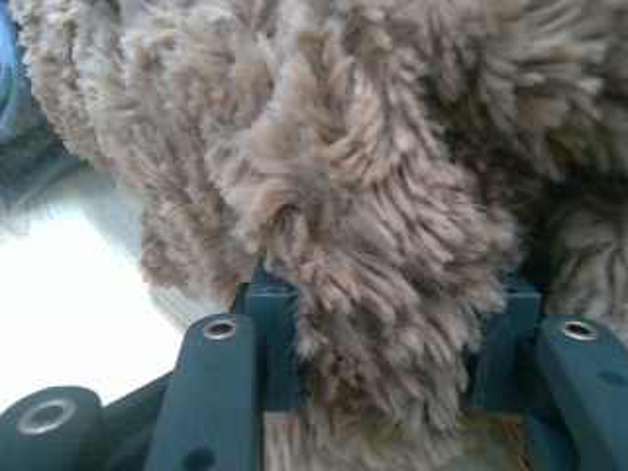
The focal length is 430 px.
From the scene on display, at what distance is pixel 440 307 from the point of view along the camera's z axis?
2.94 inches

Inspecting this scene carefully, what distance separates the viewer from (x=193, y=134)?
96 mm

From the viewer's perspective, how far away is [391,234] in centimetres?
7.1

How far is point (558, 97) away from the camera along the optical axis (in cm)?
6.4

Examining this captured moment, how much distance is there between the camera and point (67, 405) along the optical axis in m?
0.060

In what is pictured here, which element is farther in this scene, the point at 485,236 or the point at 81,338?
the point at 81,338

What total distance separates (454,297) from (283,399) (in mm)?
37

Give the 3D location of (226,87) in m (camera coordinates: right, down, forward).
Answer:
(-0.017, -0.029, 0.086)

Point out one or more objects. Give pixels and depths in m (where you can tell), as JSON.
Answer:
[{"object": "grey garment", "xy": [6, 138]}, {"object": "bear", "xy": [383, 295], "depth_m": 0.073}]

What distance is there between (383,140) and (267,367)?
0.046 meters

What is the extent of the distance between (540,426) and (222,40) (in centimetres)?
9.0

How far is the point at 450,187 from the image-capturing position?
0.232ft

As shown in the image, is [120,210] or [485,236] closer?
[485,236]

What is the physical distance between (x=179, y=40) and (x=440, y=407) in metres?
0.092

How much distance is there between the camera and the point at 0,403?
17.5 centimetres

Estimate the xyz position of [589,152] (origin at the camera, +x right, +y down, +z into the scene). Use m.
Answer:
(0.046, -0.014, 0.069)

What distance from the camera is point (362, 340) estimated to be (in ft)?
0.251

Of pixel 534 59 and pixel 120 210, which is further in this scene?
pixel 120 210
